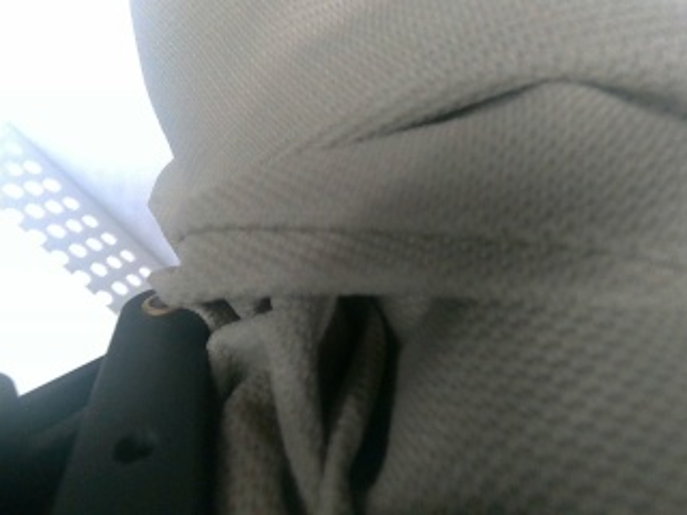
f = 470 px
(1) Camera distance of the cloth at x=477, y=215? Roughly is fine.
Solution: 0.06 metres
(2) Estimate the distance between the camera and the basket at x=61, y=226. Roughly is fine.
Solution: 0.25 metres
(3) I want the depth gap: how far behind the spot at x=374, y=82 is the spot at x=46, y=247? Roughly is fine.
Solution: 0.16 metres
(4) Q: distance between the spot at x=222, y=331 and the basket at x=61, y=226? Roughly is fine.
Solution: 0.22 metres
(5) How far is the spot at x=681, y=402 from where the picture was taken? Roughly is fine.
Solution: 0.05 metres
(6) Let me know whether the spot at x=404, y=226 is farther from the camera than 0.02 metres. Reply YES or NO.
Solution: YES
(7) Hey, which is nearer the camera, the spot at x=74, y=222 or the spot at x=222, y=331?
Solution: The spot at x=222, y=331
